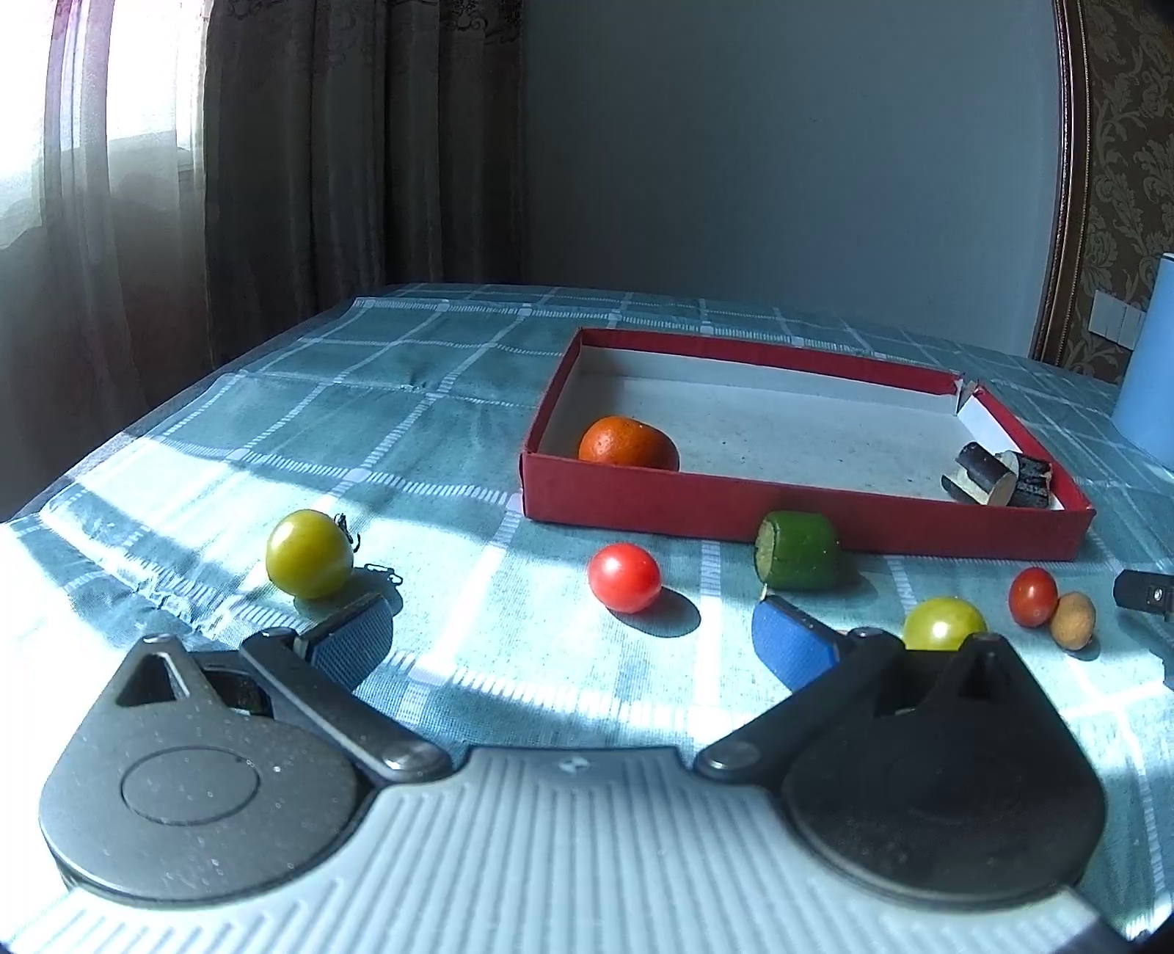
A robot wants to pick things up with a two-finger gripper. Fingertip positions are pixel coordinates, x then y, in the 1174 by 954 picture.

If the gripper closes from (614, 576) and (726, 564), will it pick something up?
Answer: No

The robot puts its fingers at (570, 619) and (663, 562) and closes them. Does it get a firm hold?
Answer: Yes

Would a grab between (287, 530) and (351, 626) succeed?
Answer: Yes

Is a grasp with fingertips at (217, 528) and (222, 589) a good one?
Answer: No

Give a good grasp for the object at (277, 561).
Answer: [[242, 623], [377, 517]]

